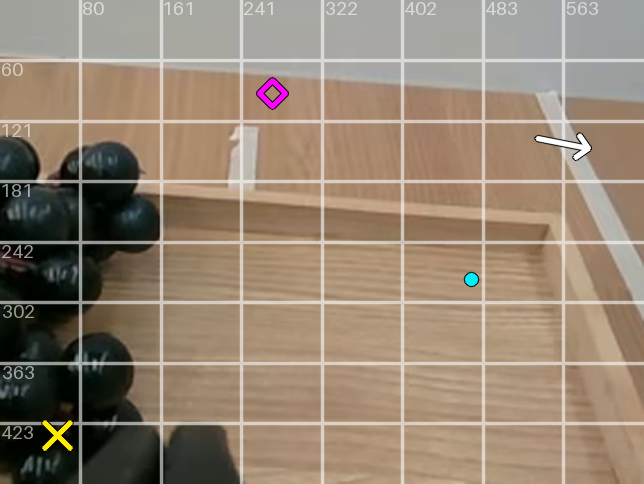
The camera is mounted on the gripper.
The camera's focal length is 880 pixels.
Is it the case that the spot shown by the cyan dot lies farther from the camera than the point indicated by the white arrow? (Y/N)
N
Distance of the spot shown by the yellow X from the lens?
~0.236 m
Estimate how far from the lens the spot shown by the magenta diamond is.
~0.467 m
